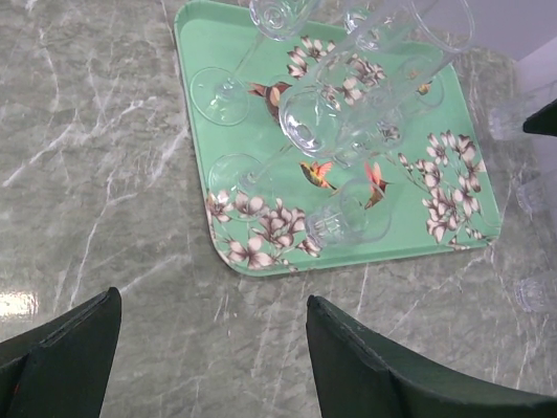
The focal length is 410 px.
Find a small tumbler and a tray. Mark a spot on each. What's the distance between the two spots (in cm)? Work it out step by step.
Small tumbler: at (540, 293), depth ≈ 59.1 cm
Tray: at (215, 34), depth ≈ 45.7 cm
Difference in the image plane ≈ 56.1 cm
Depth difference = 59.1 − 45.7 = 13.4 cm
Distance = √(difference in the image plane² + depth difference²) = √(56.1² + 13.4²) = 57.7 cm
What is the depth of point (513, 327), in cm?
56.1
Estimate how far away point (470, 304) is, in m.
0.535
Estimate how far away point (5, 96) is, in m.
0.350
